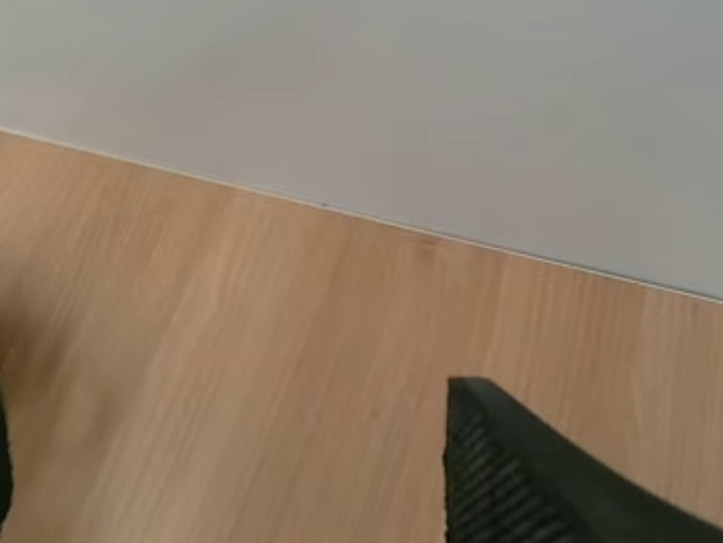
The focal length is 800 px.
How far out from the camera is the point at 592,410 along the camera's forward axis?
45.0 cm

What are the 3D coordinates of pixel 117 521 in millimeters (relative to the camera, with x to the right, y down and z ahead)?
(-134, 137, 442)

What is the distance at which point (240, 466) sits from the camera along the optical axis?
1.481ft

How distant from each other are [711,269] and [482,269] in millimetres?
127

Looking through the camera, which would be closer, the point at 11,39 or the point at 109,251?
the point at 11,39

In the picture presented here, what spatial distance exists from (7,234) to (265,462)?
0.25 metres

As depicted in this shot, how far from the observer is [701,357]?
458 millimetres

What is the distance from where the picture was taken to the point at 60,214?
21.27 inches

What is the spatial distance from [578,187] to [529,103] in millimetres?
68

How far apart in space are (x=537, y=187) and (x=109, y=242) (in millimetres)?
282

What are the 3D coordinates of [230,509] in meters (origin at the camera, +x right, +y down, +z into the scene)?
(-0.072, 0.128, 0.441)

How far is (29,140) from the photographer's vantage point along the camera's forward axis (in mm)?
573

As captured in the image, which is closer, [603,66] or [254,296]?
[603,66]

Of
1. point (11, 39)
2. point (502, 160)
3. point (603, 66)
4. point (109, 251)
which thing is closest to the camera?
point (603, 66)

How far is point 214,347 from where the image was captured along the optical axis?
0.49 m

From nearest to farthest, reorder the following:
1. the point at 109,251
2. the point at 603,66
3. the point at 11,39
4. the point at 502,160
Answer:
the point at 603,66, the point at 502,160, the point at 11,39, the point at 109,251

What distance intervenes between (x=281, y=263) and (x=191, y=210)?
0.08 metres

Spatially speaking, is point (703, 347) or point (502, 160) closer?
point (502, 160)

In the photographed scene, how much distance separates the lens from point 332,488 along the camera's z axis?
0.44 m

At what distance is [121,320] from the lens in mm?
500

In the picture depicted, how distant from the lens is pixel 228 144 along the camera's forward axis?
49.1 cm

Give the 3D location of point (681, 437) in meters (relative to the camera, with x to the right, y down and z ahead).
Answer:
(0.168, 0.087, 0.440)
